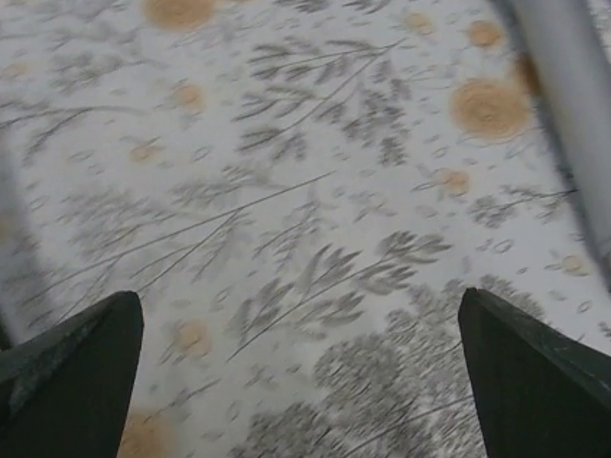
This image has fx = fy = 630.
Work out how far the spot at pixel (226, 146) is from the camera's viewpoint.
0.309 meters
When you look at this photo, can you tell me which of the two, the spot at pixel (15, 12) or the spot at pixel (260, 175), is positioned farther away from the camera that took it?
the spot at pixel (15, 12)
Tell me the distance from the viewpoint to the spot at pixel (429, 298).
0.275 meters
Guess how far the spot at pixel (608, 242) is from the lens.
0.273 meters
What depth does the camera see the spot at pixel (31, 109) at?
0.315 meters
